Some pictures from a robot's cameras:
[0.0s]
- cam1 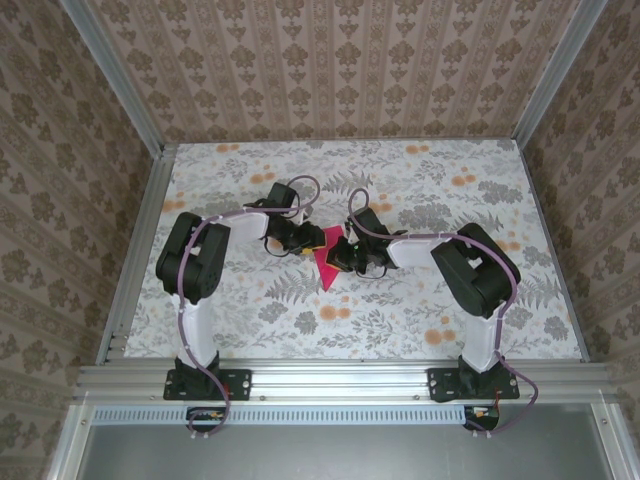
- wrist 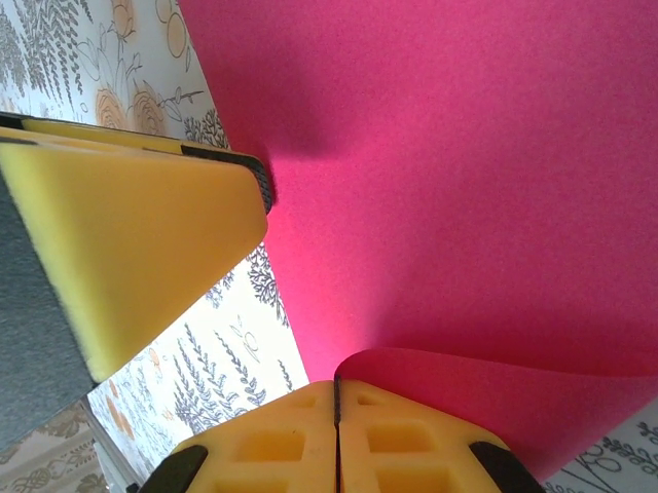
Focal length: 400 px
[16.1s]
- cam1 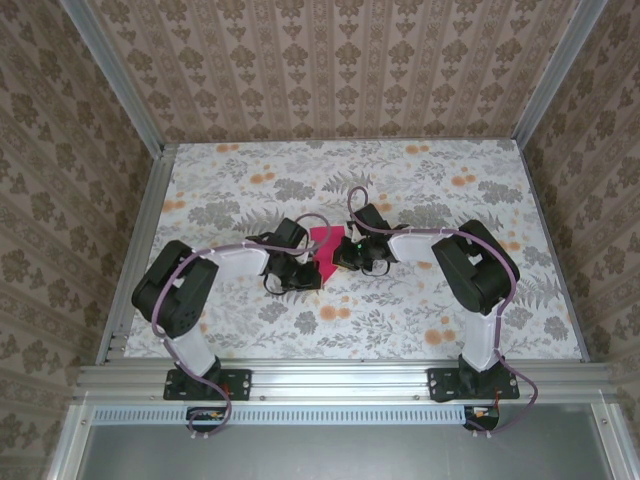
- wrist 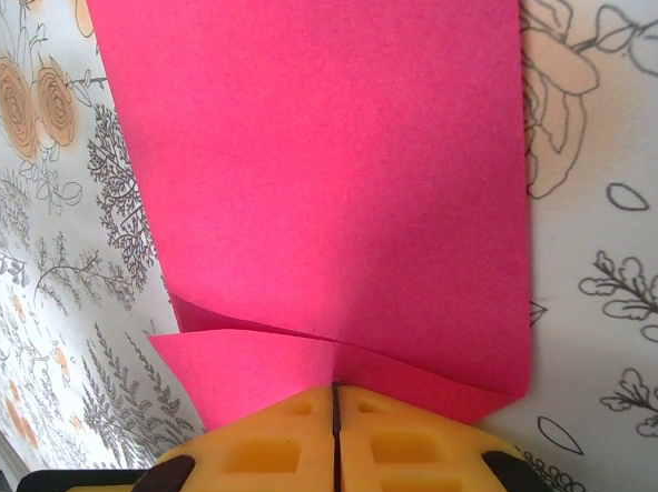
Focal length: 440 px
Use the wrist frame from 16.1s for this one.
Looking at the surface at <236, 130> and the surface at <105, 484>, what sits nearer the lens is the surface at <236, 130>.
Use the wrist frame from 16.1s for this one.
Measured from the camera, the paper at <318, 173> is 8.1 cm away.
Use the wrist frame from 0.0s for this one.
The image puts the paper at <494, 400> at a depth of 6.9 cm.
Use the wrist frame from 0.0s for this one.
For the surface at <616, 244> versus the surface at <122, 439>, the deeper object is the surface at <122, 439>.
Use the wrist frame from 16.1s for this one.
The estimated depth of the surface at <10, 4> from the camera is 14.6 cm.
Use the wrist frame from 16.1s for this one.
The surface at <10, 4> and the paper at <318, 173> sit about 14.3 cm from each other.
